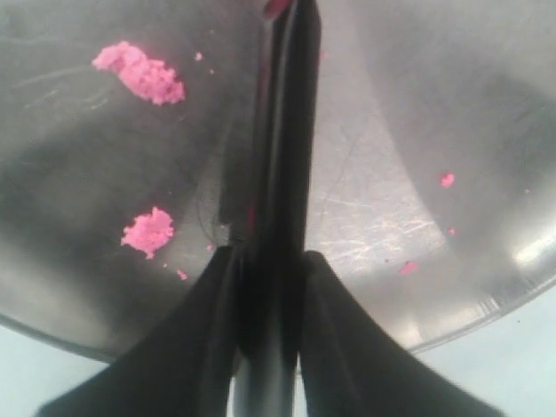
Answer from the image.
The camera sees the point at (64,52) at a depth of 4.1 inches.
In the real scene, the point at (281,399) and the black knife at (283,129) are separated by 2.8 inches, point to point.
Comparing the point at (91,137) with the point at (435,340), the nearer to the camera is the point at (91,137).
